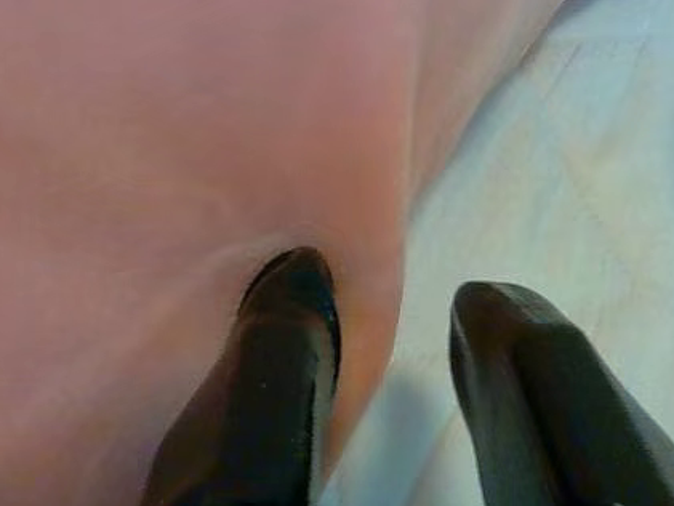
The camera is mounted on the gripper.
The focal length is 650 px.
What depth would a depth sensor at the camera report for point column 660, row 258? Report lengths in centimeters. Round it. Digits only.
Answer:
18
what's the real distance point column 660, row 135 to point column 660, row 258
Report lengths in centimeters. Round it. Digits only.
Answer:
5
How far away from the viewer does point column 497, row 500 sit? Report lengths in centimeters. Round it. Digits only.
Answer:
8
